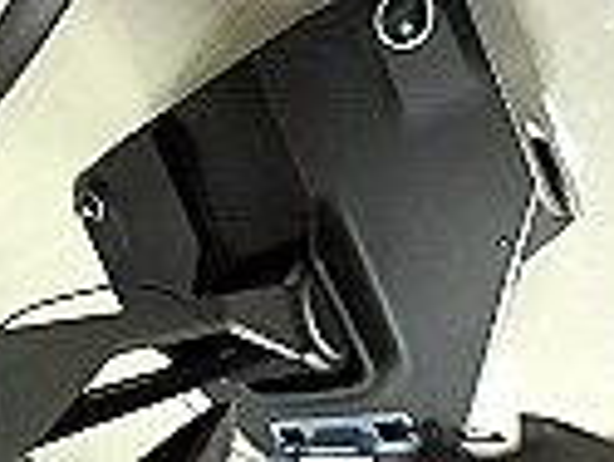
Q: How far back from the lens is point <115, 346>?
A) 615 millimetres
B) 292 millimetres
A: B
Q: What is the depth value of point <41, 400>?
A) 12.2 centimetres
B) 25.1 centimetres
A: B
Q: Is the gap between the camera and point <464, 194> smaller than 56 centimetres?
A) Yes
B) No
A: A
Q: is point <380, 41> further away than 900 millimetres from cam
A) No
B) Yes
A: A
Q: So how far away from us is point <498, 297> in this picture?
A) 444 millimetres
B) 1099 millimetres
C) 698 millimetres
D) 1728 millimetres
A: A
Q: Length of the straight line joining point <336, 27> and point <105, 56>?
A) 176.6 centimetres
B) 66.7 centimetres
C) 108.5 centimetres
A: B
